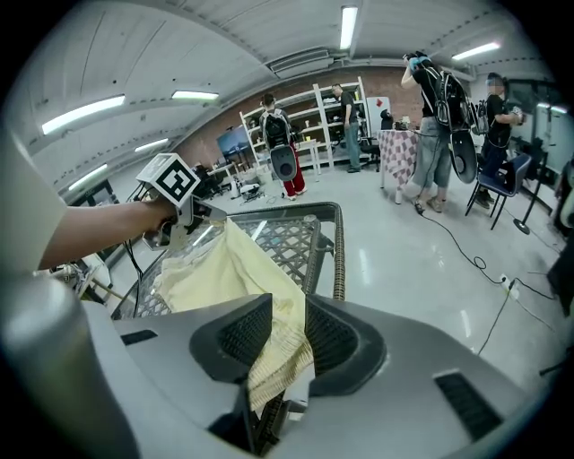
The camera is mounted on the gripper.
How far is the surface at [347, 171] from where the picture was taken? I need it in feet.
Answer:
8 ft
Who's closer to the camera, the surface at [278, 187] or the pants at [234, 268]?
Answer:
the pants at [234, 268]
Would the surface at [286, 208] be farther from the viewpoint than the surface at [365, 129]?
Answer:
no
